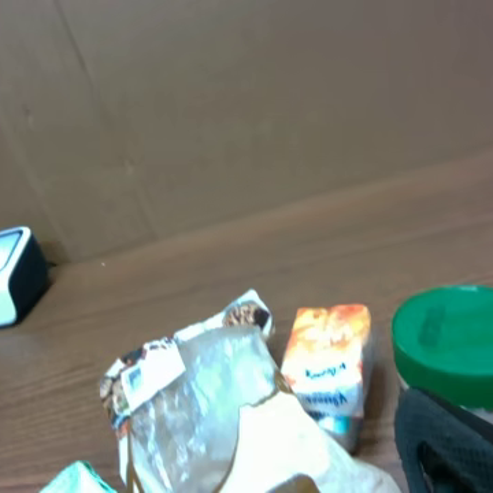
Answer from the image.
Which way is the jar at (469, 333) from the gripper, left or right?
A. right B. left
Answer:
A
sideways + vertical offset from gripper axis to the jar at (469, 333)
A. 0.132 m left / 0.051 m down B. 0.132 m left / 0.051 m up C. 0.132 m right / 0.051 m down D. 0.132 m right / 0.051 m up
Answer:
C
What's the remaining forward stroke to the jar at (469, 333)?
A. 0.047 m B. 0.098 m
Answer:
B
